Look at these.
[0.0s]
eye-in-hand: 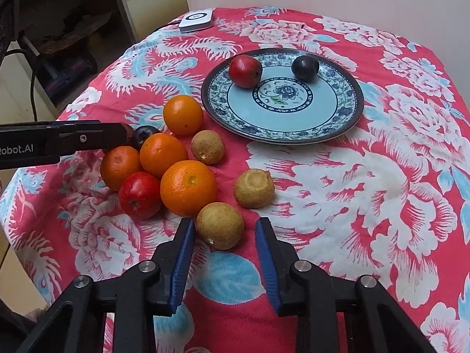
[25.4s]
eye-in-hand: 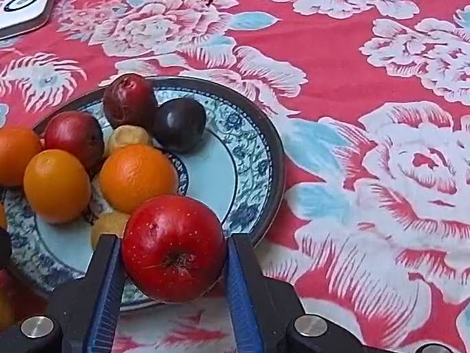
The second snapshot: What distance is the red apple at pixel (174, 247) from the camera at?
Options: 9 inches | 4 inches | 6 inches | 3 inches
4 inches

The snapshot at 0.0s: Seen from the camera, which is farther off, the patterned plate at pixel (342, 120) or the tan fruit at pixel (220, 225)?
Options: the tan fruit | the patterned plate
the patterned plate

